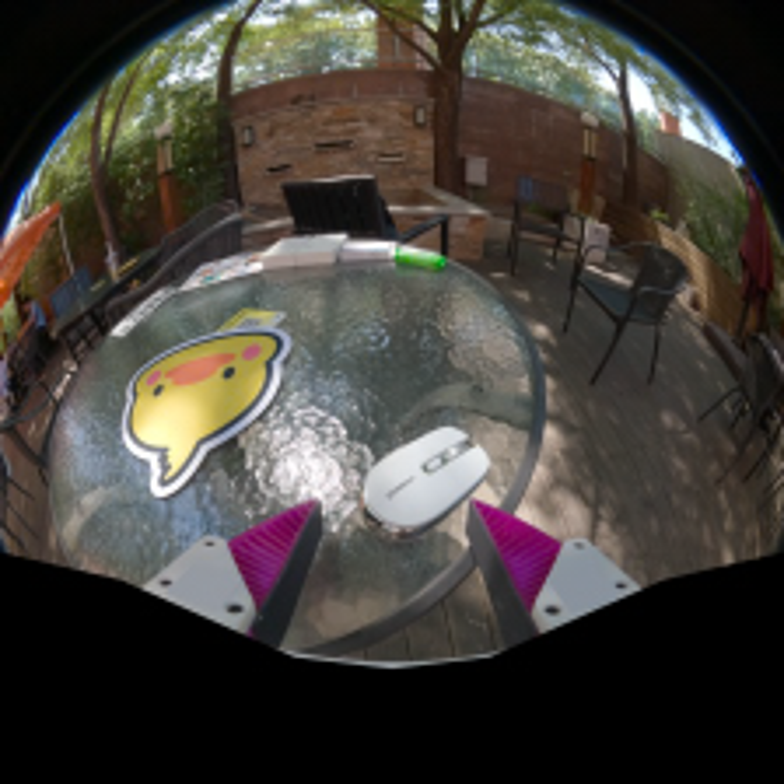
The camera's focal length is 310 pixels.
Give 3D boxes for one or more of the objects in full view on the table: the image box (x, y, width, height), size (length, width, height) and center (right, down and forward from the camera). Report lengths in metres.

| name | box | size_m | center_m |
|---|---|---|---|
| white computer mouse | [364, 427, 126, 109] | [0.089, 0.053, 0.024] | [0.024, 0.064, 0.207] |

